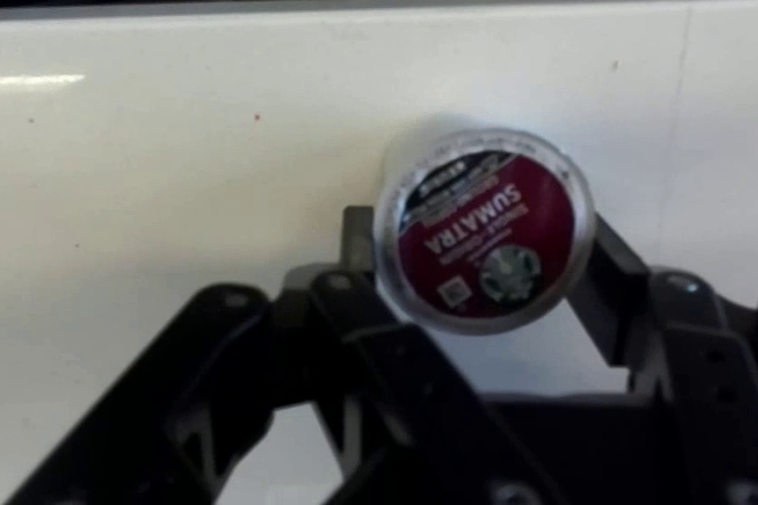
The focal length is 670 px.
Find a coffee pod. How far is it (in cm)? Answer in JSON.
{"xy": [486, 234], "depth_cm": 15.1}
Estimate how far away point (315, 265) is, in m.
0.198
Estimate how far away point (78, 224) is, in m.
0.198
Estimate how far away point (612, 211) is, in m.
0.197
